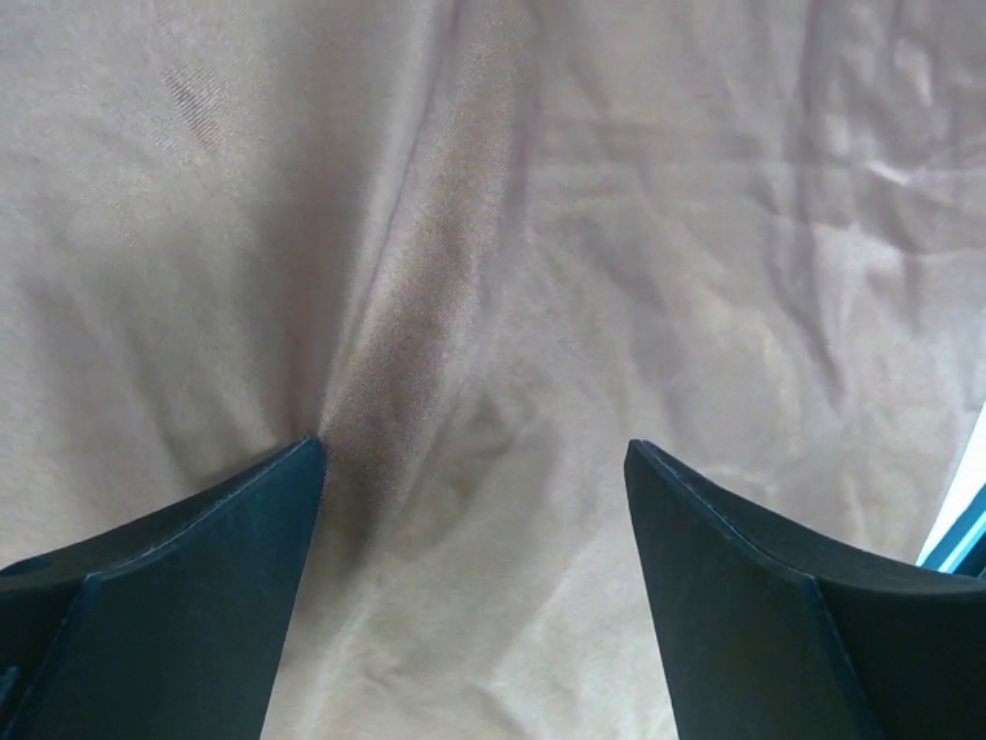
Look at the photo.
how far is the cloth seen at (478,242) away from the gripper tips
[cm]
5.5 cm
